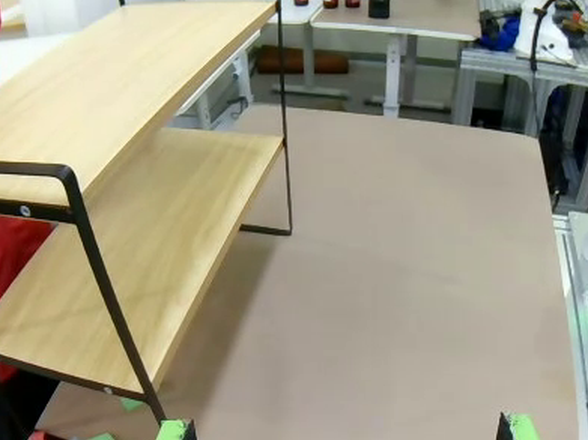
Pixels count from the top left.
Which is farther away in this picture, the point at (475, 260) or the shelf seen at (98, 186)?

The point at (475, 260)

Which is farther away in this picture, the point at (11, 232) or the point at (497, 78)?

The point at (497, 78)

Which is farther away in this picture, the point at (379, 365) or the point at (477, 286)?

The point at (477, 286)

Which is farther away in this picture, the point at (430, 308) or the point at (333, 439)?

The point at (430, 308)

